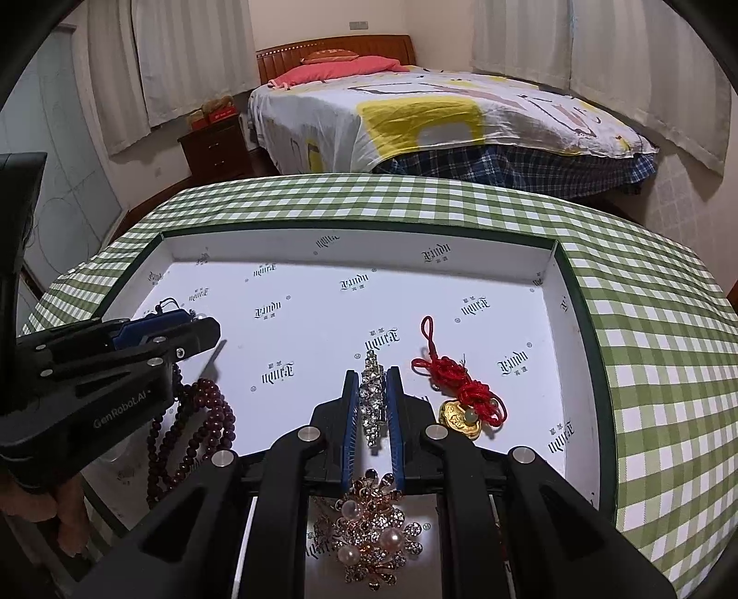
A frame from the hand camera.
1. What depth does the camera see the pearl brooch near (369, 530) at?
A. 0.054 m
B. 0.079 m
B. 0.079 m
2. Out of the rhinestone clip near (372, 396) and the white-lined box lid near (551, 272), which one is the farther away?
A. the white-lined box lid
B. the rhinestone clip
A. the white-lined box lid
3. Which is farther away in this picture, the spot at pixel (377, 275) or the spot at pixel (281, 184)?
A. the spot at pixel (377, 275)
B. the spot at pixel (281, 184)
B. the spot at pixel (281, 184)
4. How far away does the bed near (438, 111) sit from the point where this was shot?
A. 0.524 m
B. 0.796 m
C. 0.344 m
C. 0.344 m
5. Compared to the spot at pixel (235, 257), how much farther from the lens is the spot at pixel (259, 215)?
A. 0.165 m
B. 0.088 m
B. 0.088 m
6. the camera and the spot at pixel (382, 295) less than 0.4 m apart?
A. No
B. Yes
B. Yes
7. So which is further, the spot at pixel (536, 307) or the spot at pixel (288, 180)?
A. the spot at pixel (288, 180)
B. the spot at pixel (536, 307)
A. the spot at pixel (288, 180)
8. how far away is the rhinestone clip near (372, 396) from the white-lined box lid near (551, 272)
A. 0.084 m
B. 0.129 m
B. 0.129 m
